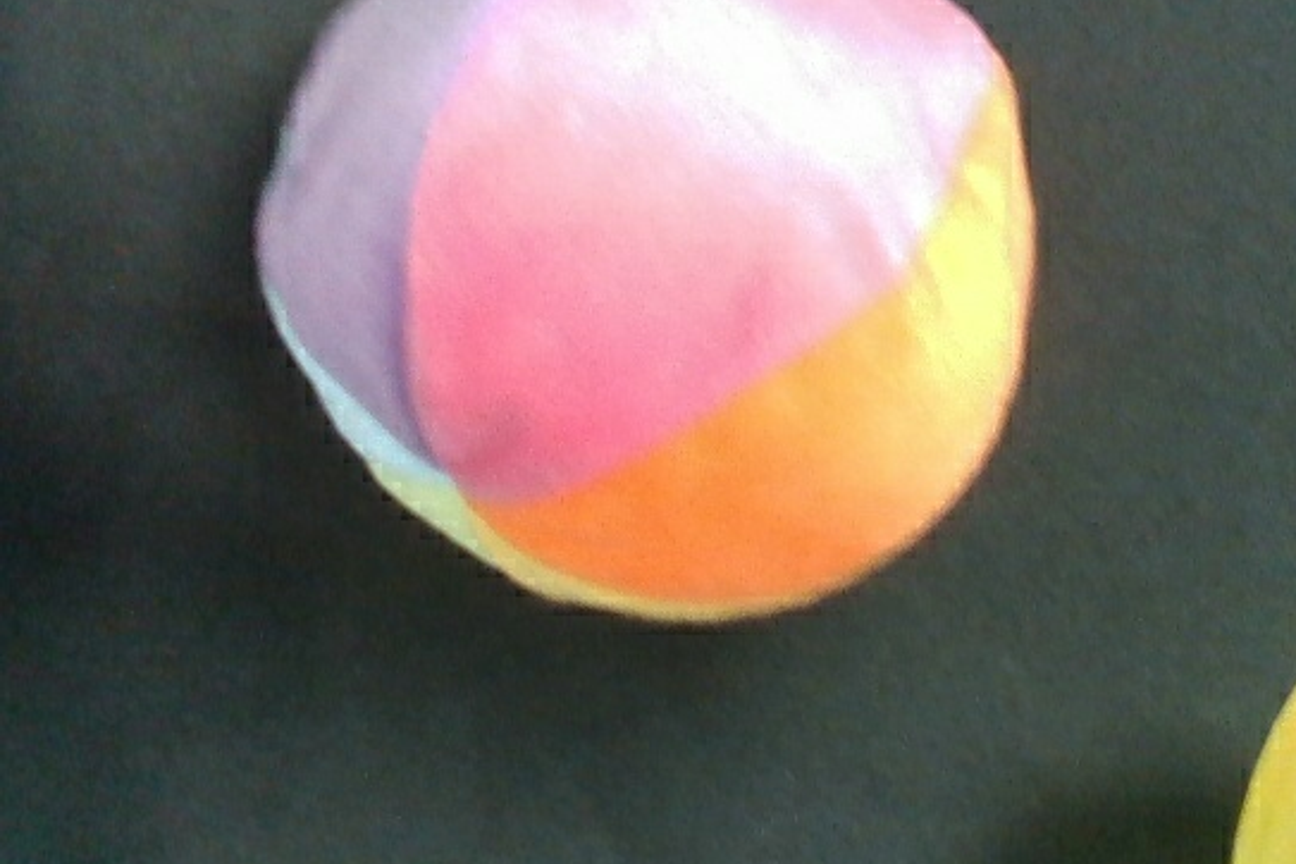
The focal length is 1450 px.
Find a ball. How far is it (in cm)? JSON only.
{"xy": [645, 235], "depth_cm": 17.0}
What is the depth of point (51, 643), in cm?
27.5
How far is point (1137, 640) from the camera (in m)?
0.270
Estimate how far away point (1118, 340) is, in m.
0.270
